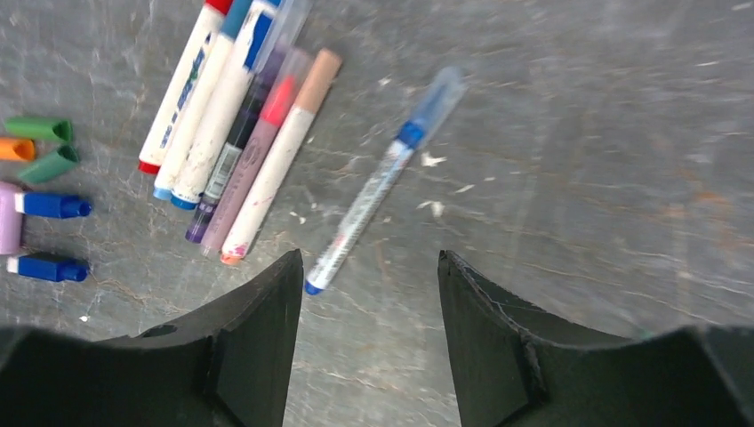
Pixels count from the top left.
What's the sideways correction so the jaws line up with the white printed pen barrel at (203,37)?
8.6 cm left
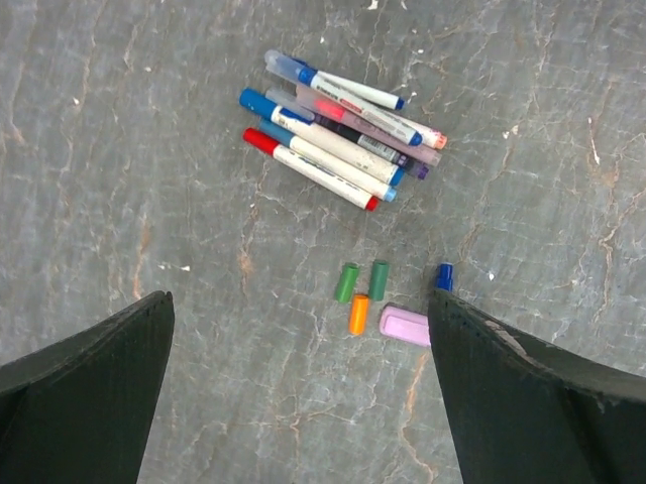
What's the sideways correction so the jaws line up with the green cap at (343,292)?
3.4 cm right
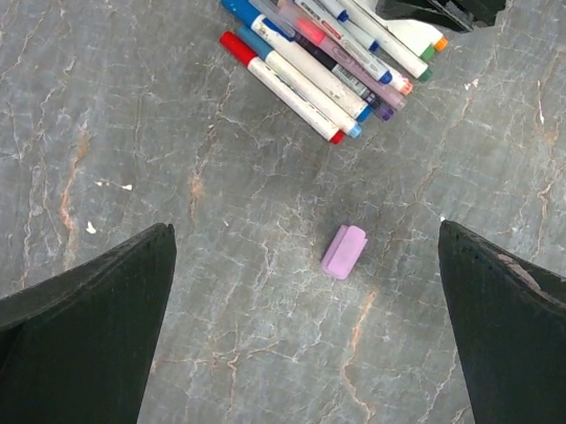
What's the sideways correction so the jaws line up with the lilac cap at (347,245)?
3.1 cm right
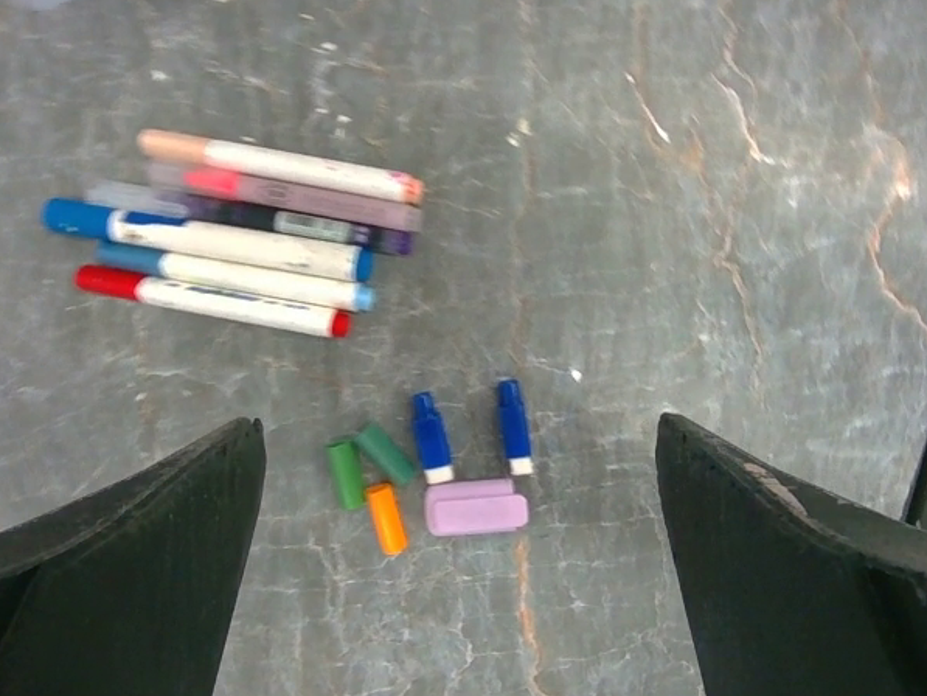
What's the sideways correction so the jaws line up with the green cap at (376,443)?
3.8 cm left
